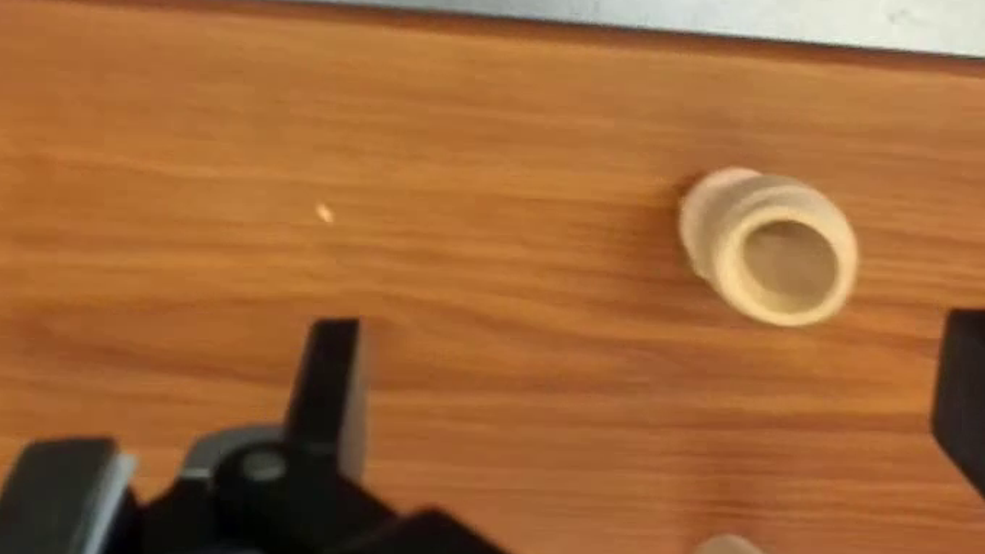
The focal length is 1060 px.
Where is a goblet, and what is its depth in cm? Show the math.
Pixel: (707, 211)
Endpoints: (751, 319), (781, 176)
Apparent span = √((781 − 751)² + (319 − 176)²) = 146 px
True span ≈ 5.1 cm
Distance from the camera = focal length × true span ÷ apparent span = 1060 × 5.1 ÷ 146 = 37.0 cm
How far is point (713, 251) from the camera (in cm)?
37.5
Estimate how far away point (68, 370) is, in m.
0.42
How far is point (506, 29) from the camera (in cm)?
41.1
